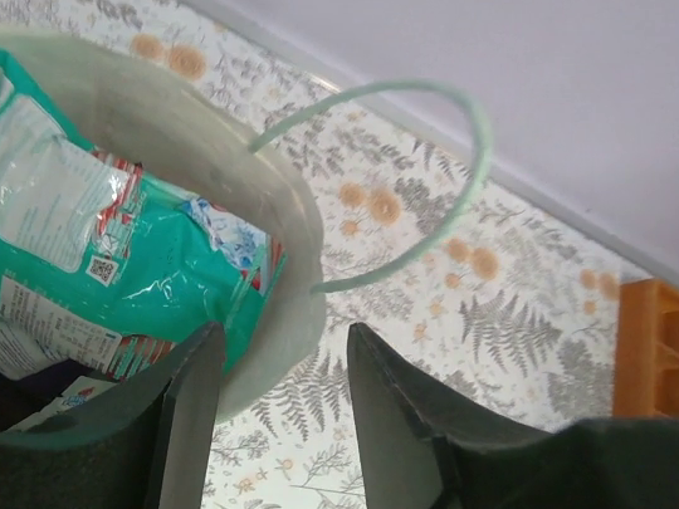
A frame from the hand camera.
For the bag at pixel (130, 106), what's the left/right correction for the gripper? 0.072 meters to the left.
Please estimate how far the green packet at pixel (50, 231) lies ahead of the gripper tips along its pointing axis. Around 0.064 meters.
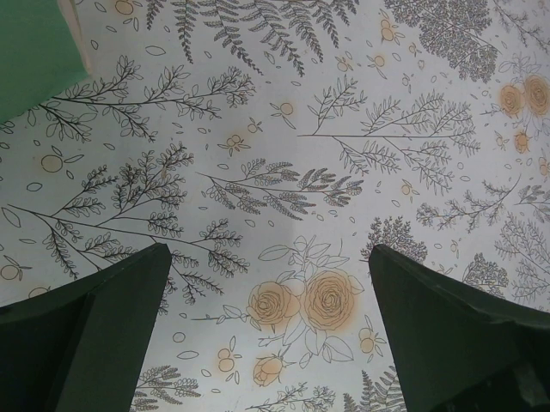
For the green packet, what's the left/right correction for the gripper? 0.094 meters to the left.
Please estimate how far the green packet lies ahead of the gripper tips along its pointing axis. Around 0.057 meters.
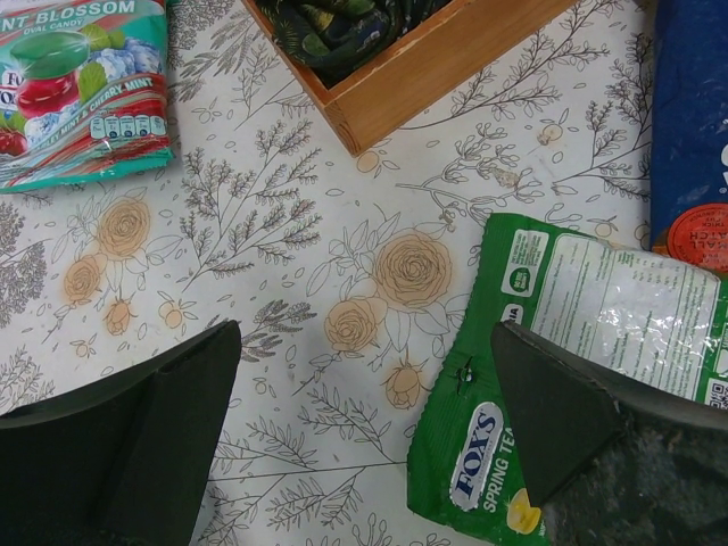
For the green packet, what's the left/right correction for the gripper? 0.103 meters to the right.
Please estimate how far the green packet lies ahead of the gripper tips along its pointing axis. Around 0.014 meters.
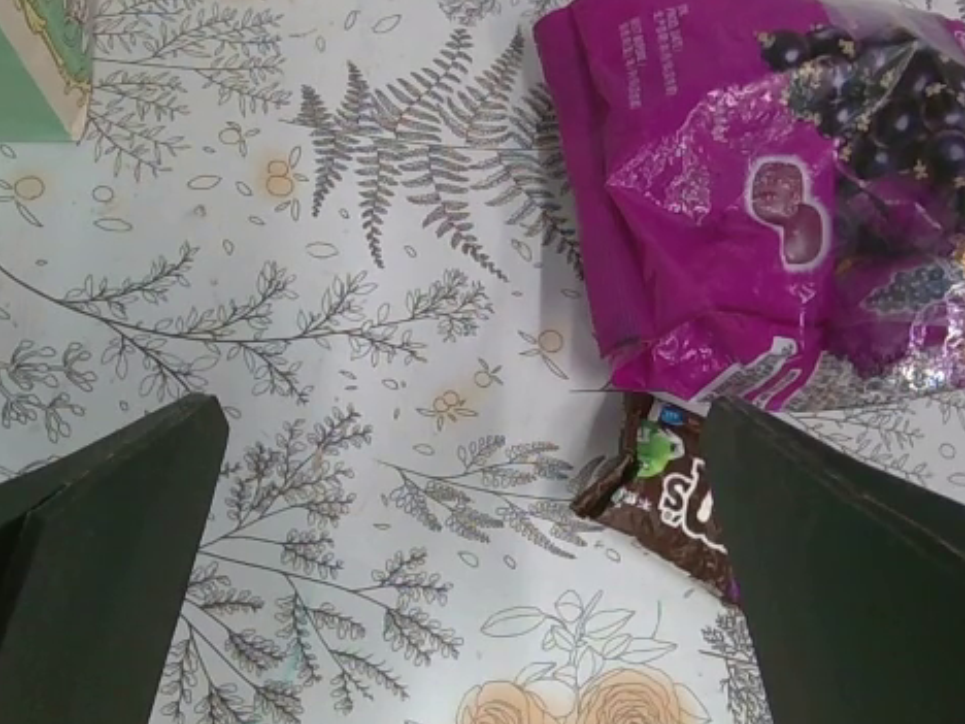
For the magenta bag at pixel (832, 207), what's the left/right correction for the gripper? 0.116 meters to the right.
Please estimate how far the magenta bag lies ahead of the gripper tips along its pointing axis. Around 0.108 meters.
